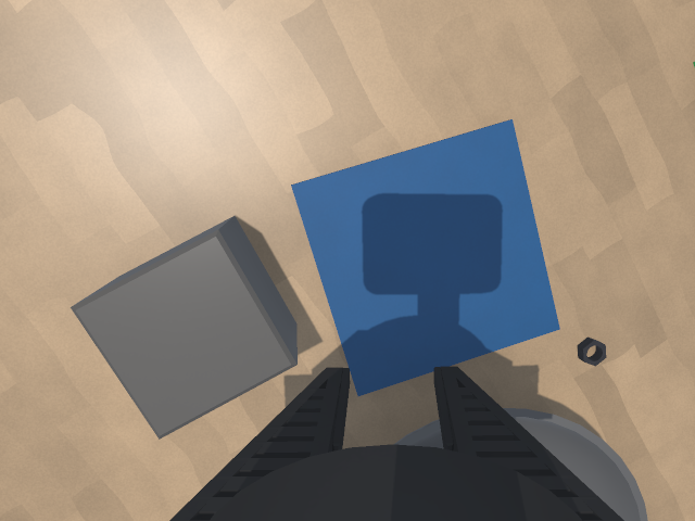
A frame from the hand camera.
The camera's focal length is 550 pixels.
quick q: the cube at 192,327 farther from cam than the nut at 596,355? (yes/no)
No
quick q: the point at 139,347 farther from cam than the tile at 429,256? (yes/no)
No
Find the real distance, not the image one, between the tile at 429,256 and the nut at 596,355. Give it in cm.
8cm
Estimate how far from the lens the point at 460,340 is. Give it in cm.
21cm
